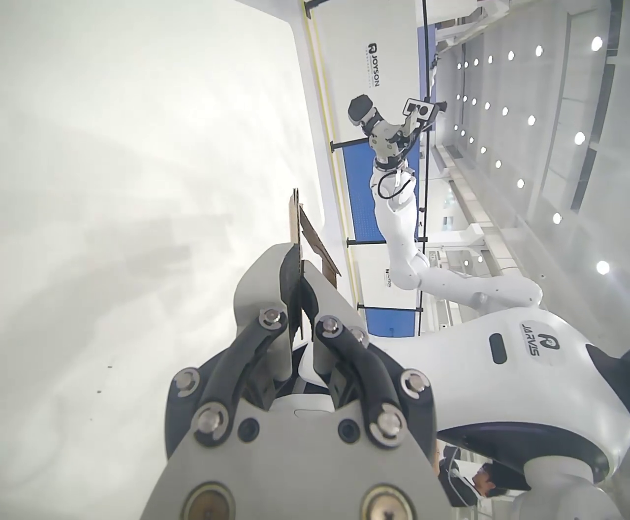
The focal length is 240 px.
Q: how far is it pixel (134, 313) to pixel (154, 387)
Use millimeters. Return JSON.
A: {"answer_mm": 89}
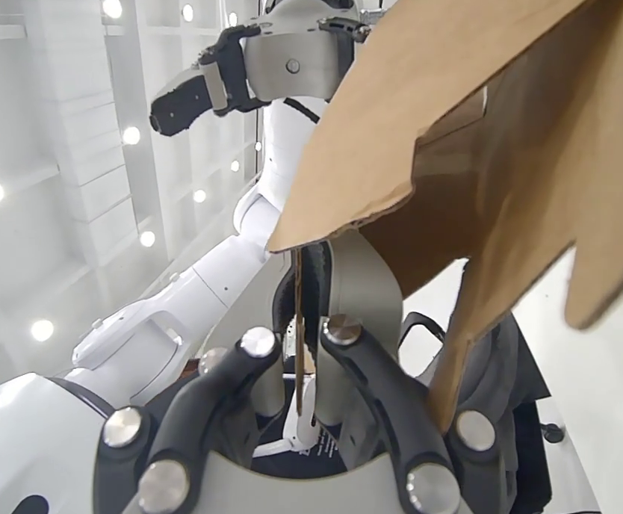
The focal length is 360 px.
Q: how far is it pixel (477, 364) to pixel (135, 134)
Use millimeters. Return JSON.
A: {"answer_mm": 4709}
